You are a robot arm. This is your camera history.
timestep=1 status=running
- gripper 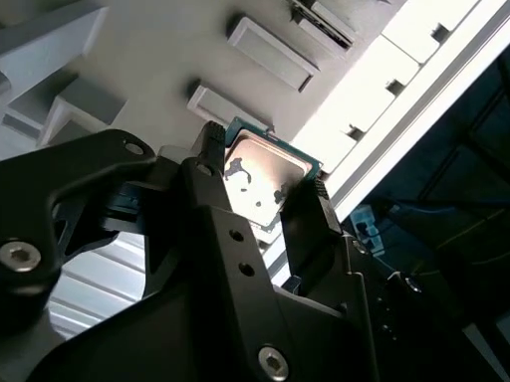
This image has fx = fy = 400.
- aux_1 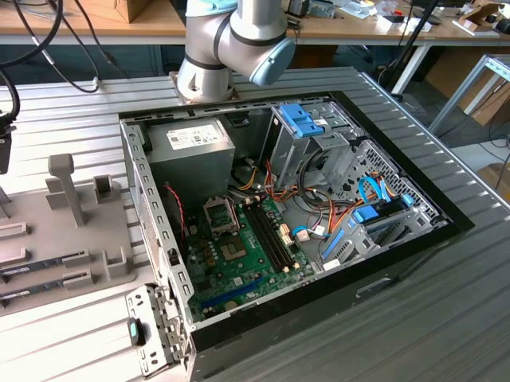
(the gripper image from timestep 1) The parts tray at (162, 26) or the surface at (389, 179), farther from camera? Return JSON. {"answer": "surface at (389, 179)"}
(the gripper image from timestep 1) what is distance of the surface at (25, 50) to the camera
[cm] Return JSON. {"answer_cm": 14.6}
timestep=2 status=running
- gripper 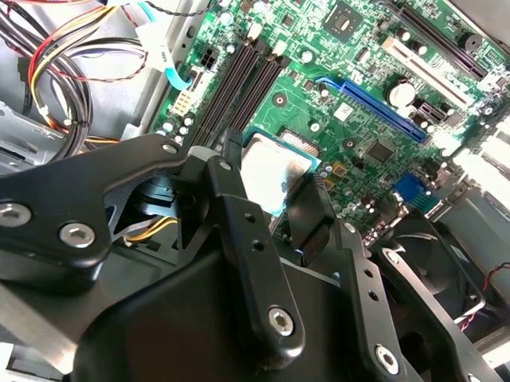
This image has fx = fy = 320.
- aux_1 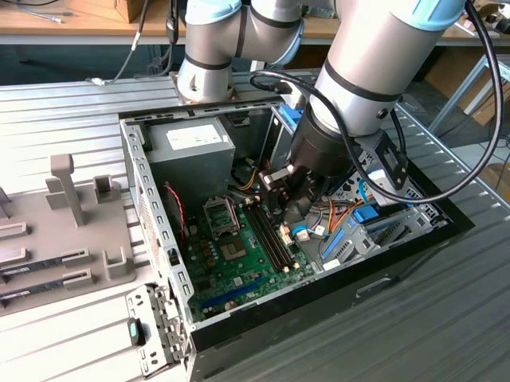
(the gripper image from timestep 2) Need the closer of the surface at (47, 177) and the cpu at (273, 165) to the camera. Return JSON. {"answer": "surface at (47, 177)"}
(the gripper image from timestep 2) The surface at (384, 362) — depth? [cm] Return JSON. {"answer_cm": 6.7}
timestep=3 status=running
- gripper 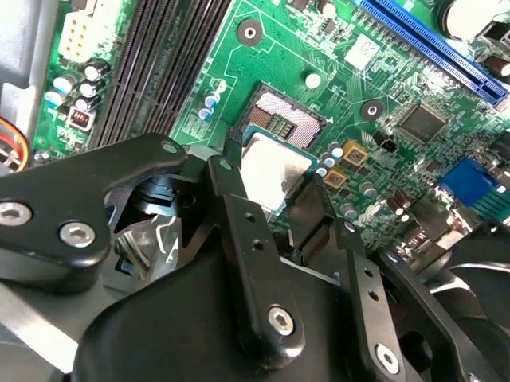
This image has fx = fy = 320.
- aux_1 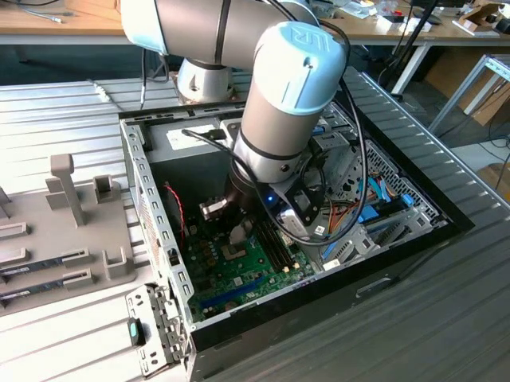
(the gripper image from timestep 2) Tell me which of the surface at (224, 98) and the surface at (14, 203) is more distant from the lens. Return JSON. {"answer": "surface at (224, 98)"}
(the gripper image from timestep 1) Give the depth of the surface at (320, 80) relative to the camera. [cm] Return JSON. {"answer_cm": 25.5}
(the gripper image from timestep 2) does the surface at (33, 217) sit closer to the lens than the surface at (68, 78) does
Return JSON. {"answer": true}
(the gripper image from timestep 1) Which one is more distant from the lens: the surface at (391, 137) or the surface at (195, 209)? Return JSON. {"answer": "surface at (391, 137)"}
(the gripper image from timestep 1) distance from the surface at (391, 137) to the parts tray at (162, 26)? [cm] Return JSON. {"answer_cm": 17.2}
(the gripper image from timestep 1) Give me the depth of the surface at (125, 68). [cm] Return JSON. {"answer_cm": 24.7}
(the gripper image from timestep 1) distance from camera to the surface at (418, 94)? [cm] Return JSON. {"answer_cm": 27.2}
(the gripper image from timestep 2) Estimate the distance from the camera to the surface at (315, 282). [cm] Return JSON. {"answer_cm": 8.9}
